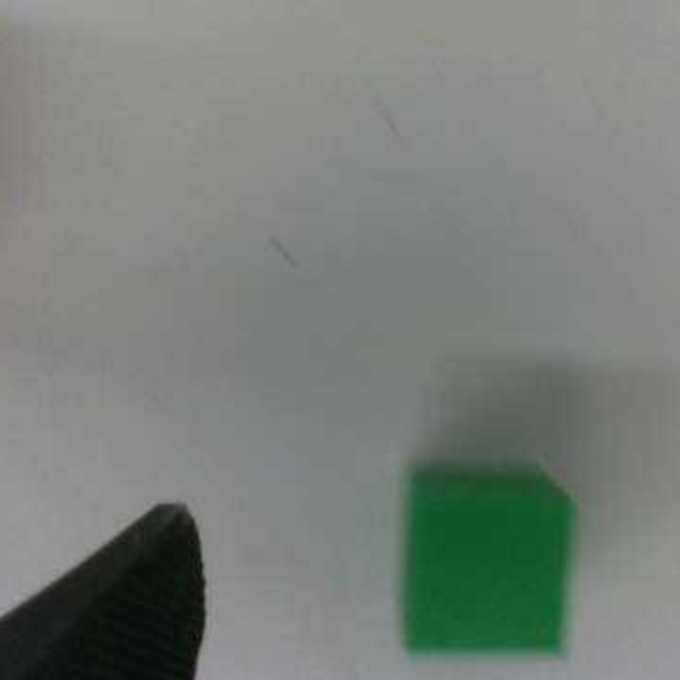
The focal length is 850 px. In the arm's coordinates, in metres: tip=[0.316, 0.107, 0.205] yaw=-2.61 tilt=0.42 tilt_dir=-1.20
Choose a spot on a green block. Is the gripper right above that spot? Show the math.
Green block: at (488, 516)
Where the gripper would land: (397, 469)
Gap right in the image ≈ 0.024 m
Gap up in the image ≈ -0.009 m
Image right, in the arm's axes = (cos(yaw), sin(yaw)) = (cos(-2.61), sin(-2.61)) = (-0.862, -0.507)
Image up, in the arm's axes = (-sin(yaw), cos(yaw)) = (0.507, -0.862)
Move = gap right × image right + gap up × image up = 0.024 × (-0.862, -0.507) + (-0.009) × (0.507, -0.862) = (-0.025, -0.004) m
Target = tip + move = (0.316, 0.107) + (-0.025, -0.004) = (0.291, 0.103) m
Length of the move = √((-0.025)² + (-0.004)²) = 0.025 m
Lined up (within 0.02 m)? 0.025 ≥ 0.02, so no
